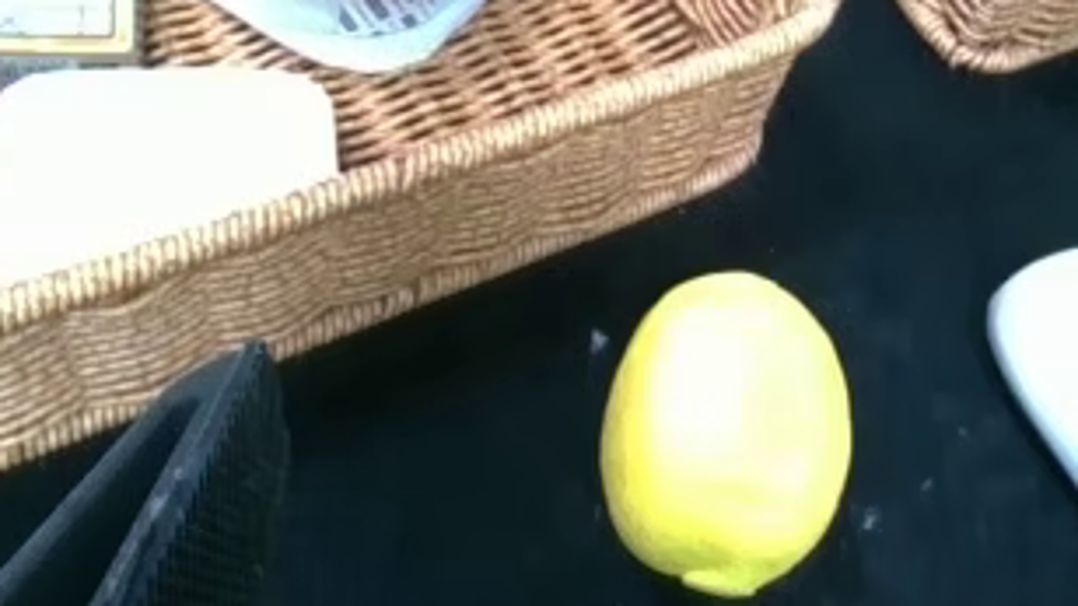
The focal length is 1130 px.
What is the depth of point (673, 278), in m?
0.338
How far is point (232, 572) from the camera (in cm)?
10.4
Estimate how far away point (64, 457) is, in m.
0.280
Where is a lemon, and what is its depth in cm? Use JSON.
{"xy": [726, 401], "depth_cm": 26.1}
